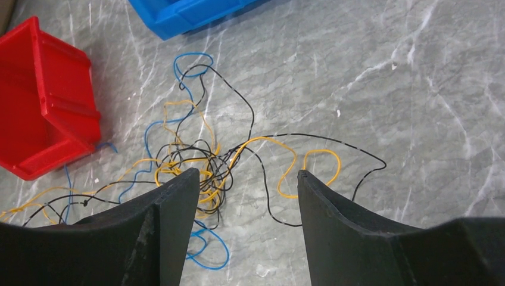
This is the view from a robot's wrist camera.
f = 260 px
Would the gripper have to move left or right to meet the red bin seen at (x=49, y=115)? left
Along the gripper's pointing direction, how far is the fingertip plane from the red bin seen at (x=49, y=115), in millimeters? about 129 mm
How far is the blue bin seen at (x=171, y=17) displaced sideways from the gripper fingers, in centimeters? left by 9 cm
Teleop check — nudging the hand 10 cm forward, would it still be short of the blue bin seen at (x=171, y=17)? yes
